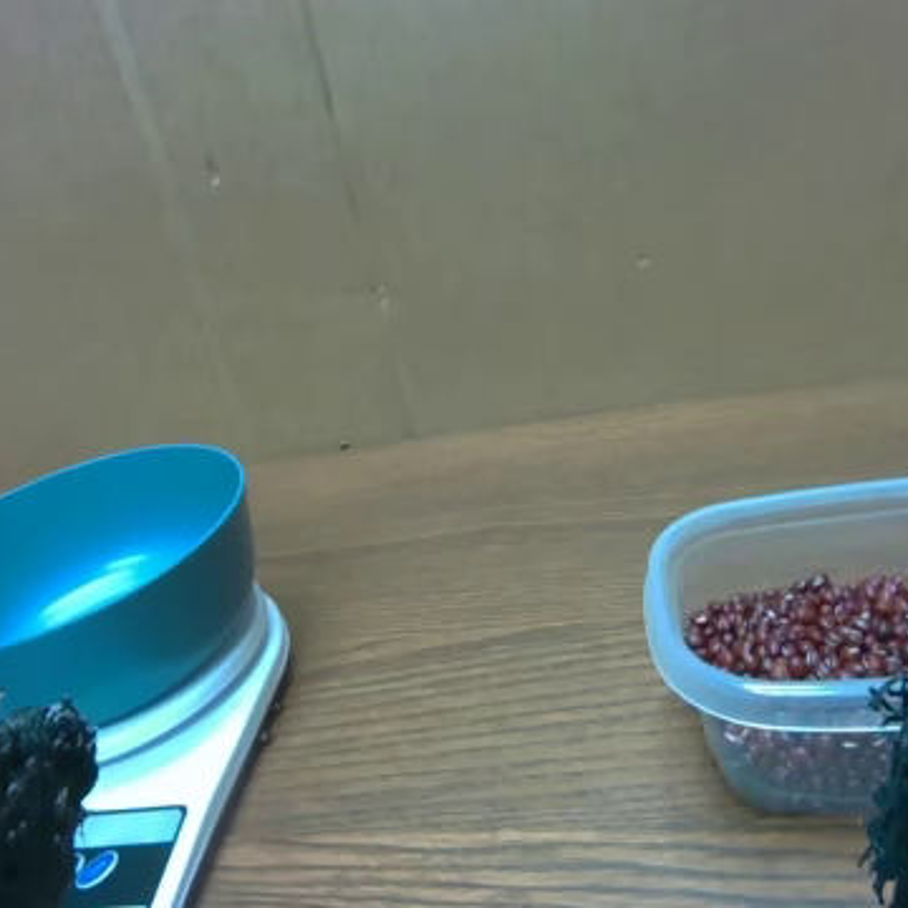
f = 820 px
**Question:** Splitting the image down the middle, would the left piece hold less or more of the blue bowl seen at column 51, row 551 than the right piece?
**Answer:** more

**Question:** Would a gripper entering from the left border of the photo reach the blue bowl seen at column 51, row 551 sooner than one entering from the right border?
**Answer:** yes

